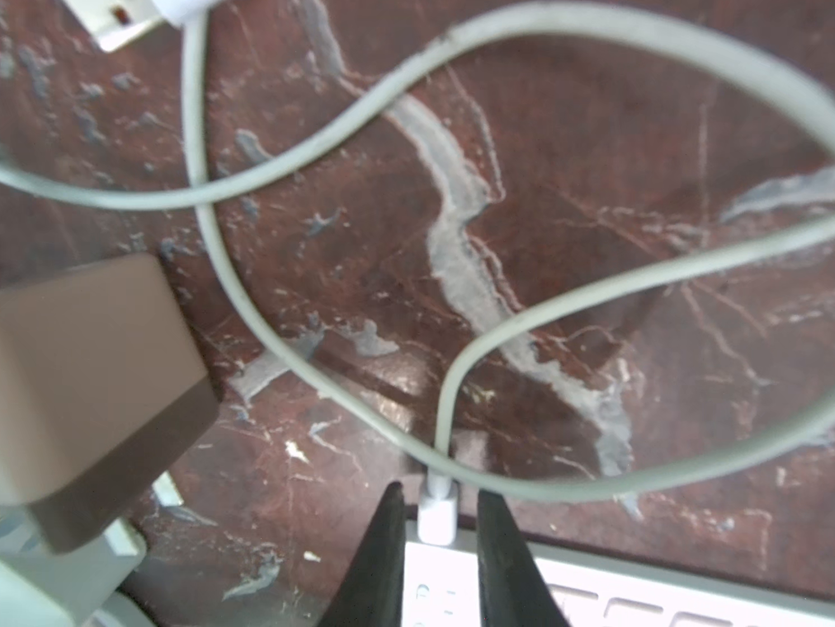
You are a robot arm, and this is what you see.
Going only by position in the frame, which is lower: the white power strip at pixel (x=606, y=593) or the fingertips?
The white power strip at pixel (x=606, y=593).

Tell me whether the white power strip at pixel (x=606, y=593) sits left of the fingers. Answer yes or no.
No.

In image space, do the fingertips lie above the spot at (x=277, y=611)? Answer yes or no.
Yes.

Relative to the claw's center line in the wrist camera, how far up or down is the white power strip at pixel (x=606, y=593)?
3cm down.

